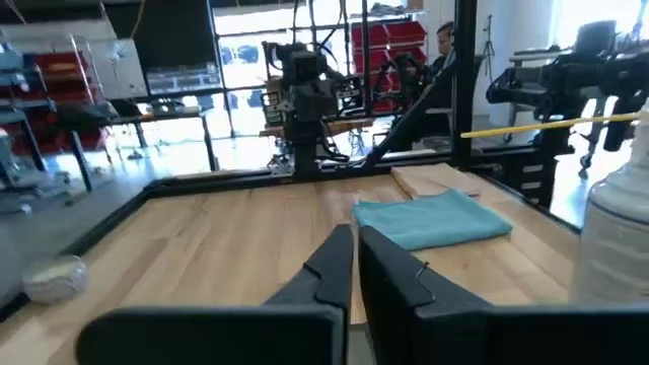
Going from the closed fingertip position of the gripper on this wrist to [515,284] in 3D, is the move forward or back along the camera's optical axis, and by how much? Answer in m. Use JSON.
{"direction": "forward", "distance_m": 0.266}

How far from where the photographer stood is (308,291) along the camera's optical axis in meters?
0.063

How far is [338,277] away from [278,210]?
59.1 cm

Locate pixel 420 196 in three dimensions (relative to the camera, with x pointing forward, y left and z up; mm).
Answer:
(628, -178, -20)

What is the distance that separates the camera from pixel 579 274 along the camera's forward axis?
224mm

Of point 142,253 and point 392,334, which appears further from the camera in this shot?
point 142,253

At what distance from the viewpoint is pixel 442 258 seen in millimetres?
448

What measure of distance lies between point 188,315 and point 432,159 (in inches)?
33.67

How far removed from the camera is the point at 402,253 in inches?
3.21

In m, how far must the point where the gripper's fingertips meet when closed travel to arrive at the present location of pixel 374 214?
0.464

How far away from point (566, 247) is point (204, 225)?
57.9 cm

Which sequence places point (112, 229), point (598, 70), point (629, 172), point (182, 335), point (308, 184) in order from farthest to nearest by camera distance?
point (308, 184) → point (112, 229) → point (598, 70) → point (629, 172) → point (182, 335)

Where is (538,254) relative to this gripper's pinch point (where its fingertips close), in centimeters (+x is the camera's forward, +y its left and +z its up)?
(32.0, -26.9, -7.2)

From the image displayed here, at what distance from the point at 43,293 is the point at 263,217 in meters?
0.330

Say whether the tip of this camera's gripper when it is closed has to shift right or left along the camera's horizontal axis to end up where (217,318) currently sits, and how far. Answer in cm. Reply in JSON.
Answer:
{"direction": "left", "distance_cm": 2.2}

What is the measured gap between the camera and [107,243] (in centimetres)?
57.5

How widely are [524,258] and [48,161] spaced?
490.4 centimetres

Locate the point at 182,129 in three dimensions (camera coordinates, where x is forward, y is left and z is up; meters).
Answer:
(3.773, 1.671, 0.651)

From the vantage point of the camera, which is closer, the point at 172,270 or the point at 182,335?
the point at 182,335

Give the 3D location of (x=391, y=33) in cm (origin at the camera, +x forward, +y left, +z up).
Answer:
(310.5, -61.7, 144.1)

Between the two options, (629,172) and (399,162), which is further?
(399,162)

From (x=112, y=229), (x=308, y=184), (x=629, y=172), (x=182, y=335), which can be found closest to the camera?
(x=182, y=335)

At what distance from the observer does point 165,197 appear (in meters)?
0.779

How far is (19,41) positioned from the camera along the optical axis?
3.390 m

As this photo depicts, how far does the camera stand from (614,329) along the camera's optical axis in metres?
0.035

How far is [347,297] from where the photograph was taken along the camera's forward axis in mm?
62

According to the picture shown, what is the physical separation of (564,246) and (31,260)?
9.580 ft
